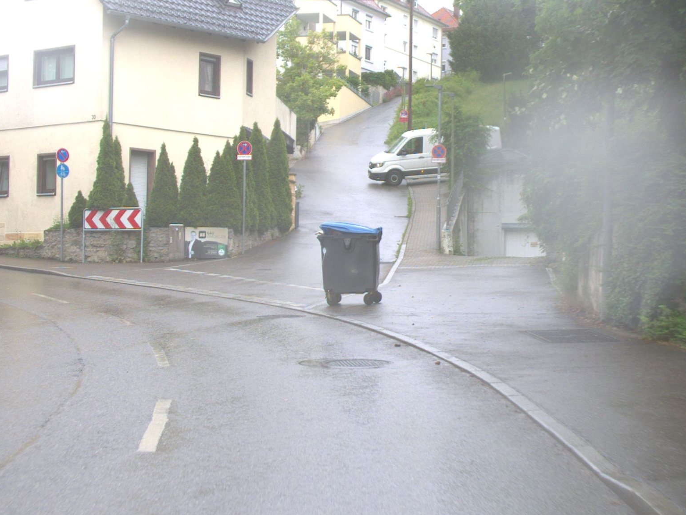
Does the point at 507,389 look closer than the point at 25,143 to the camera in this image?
Yes

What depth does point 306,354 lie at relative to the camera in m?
18.0

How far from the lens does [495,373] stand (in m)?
15.4

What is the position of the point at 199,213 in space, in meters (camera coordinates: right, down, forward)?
(-3.95, -1.19, 42.18)

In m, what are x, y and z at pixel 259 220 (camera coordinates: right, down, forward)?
(-2.32, -1.03, 42.76)

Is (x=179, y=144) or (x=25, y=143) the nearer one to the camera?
(x=179, y=144)

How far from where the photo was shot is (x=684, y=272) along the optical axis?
61.3 ft

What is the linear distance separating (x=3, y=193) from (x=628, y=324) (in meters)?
31.0

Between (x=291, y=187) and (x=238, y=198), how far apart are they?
14.6 feet

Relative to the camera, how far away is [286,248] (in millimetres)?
43546

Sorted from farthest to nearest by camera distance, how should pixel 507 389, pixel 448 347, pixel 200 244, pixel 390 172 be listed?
pixel 390 172 → pixel 200 244 → pixel 448 347 → pixel 507 389

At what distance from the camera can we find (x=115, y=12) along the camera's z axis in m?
44.6

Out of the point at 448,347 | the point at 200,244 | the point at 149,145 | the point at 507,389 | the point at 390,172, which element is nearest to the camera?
the point at 507,389

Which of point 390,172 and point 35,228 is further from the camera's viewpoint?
point 390,172

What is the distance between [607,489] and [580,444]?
1728 mm

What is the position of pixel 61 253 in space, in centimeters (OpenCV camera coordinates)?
(-817, -12, 4466)

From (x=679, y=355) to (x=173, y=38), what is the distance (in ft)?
103

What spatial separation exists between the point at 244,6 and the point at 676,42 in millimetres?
32750

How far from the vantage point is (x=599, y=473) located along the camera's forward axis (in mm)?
9668

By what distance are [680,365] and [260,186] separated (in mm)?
28133

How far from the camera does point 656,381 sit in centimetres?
1487

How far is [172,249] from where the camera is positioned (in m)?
42.3

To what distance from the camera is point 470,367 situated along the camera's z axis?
53.1ft
